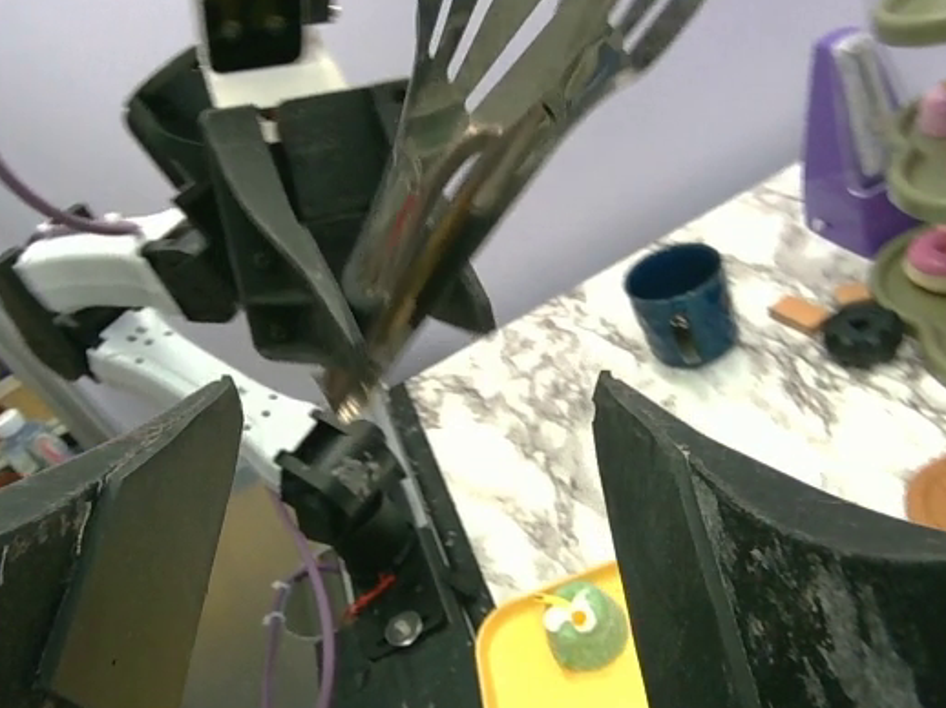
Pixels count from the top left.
(1) If the camera swivels sideways, in which direction, left or right, does the dark-blue mug get centred before it is lost?
Solution: right
(2) To push the dark-blue mug off the farther of the photo's left and right edges, which side of it do I poke, left or right?
Solution: right
